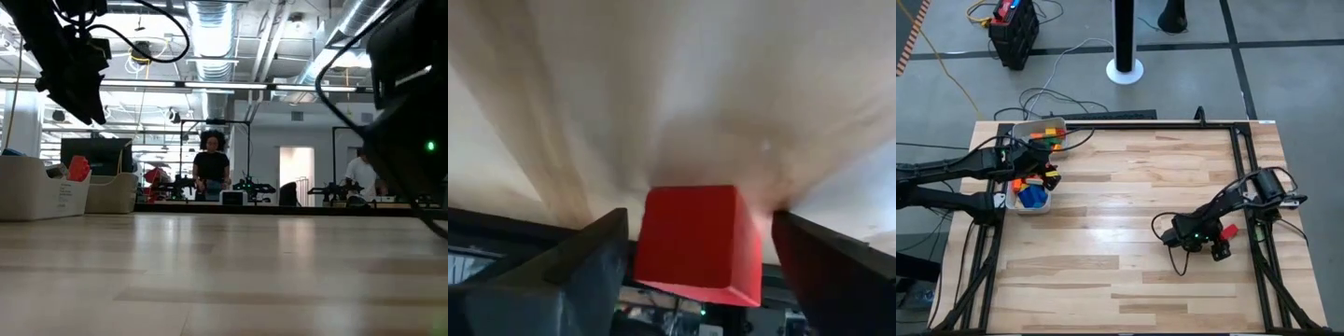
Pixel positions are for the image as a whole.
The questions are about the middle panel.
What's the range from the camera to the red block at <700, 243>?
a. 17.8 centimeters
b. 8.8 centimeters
b
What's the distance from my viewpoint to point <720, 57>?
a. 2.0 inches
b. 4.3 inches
a
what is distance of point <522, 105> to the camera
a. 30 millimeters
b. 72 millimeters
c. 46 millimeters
b
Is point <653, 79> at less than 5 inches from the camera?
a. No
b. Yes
b
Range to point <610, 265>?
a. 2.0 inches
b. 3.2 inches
b
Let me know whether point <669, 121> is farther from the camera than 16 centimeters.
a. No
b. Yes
a
